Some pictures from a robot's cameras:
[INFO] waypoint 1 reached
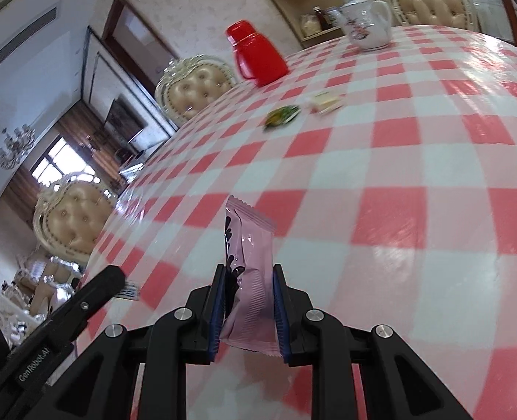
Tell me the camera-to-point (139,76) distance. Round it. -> roughly 209 centimeters
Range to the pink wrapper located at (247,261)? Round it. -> roughly 10 centimeters
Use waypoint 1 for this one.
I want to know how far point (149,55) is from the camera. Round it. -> roughly 216 centimeters
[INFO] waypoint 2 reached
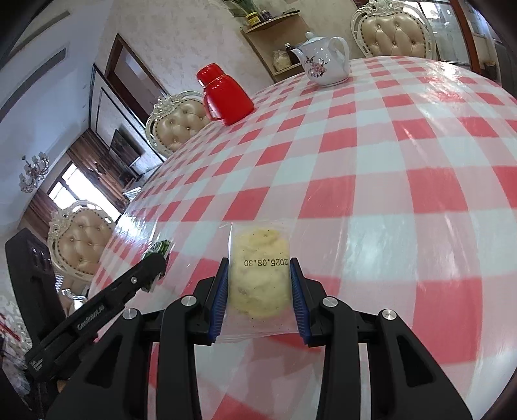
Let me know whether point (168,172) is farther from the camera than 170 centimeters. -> no
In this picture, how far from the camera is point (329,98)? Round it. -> roughly 38 centimeters
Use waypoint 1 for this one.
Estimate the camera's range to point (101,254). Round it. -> roughly 42 centimeters
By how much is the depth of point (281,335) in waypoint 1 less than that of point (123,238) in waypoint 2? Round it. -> 41 centimeters
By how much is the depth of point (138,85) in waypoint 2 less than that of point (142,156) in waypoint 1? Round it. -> 143 centimeters
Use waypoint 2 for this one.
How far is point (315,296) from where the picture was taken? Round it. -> roughly 8 centimeters
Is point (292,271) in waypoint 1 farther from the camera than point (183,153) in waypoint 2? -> no
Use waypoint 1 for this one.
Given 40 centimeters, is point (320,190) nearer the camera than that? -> yes
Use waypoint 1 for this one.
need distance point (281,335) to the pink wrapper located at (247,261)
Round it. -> roughly 4 centimeters
